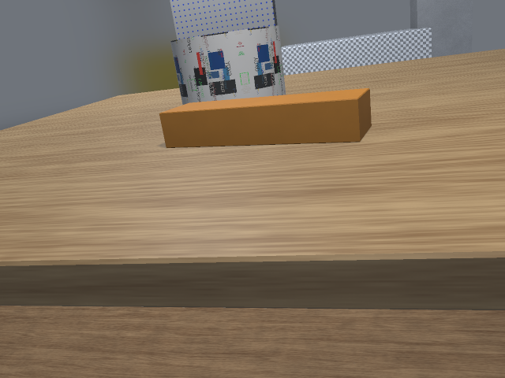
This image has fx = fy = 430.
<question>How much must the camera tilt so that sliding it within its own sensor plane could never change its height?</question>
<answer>about 71 deg</answer>
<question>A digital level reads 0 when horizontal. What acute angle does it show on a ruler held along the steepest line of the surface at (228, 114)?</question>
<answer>about 90 deg</answer>
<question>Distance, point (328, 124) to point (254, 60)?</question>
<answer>about 208 mm</answer>
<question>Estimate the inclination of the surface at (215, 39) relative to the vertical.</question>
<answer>about 0 deg</answer>
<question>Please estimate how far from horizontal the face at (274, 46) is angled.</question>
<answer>about 90 deg</answer>
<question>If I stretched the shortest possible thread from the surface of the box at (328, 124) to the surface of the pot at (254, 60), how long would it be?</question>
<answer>about 58 mm</answer>
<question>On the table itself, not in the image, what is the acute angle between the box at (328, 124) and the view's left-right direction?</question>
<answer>about 24 deg</answer>
